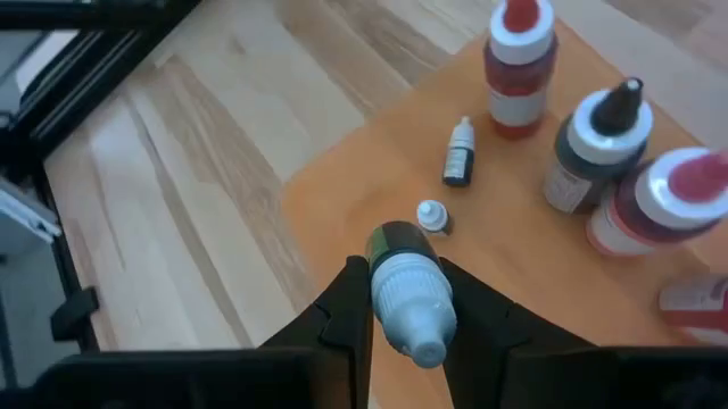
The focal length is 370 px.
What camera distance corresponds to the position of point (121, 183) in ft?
1.249

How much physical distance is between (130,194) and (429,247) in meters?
0.374

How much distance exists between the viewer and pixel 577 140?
0.152m

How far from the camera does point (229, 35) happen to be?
377 mm

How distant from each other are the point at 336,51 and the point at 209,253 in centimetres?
20.7

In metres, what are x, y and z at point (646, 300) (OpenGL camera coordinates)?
(0.157, -0.052, -0.204)

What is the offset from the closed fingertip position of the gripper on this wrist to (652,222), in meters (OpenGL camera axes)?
(0.101, 0.013, -0.033)

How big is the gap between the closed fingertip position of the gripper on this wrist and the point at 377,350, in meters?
0.160

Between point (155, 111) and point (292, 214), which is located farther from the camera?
point (155, 111)

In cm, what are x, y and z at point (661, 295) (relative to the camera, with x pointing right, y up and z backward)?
(16.0, -4.8, -19.9)

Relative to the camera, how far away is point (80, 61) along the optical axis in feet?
1.404

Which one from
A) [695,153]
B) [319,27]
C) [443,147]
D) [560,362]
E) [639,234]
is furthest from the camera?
[319,27]

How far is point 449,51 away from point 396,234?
22.7 cm

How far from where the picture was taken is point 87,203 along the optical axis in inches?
15.43

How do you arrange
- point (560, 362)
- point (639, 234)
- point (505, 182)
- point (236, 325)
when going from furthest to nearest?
point (236, 325) > point (505, 182) > point (639, 234) > point (560, 362)

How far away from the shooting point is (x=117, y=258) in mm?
355

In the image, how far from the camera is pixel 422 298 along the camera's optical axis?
0.077 metres

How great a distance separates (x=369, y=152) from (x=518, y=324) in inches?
9.13

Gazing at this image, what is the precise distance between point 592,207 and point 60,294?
476 millimetres

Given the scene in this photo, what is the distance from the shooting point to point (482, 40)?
0.908ft

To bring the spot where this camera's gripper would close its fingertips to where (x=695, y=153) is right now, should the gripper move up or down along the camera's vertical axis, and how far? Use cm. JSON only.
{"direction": "up", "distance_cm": 3.7}

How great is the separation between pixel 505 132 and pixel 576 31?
9.2cm

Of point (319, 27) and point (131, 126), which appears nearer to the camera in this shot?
point (319, 27)

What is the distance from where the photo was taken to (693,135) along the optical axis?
0.707 feet

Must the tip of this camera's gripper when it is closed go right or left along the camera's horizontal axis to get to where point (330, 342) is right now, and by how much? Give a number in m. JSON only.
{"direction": "left", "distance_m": 0.016}

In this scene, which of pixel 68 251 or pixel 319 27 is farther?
pixel 68 251

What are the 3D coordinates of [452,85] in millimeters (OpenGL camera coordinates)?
(65, 91, -277)
